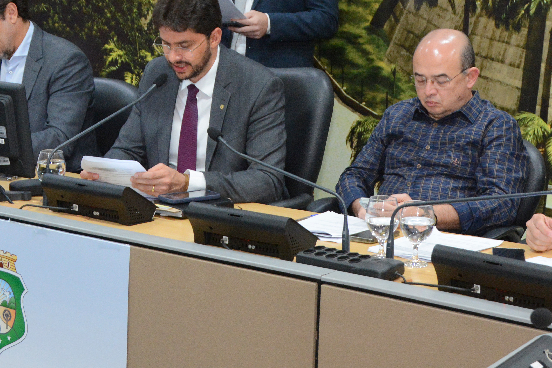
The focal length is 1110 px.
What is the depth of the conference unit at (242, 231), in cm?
242.9
